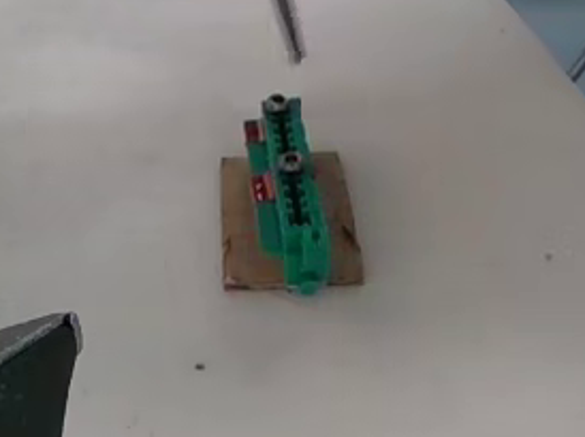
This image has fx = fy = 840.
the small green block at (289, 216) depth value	6.4 in
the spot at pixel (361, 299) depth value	6.4 in
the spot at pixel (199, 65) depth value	8.8 in
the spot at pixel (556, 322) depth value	6.2 in
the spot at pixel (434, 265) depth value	6.6 in
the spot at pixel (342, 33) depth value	9.2 in
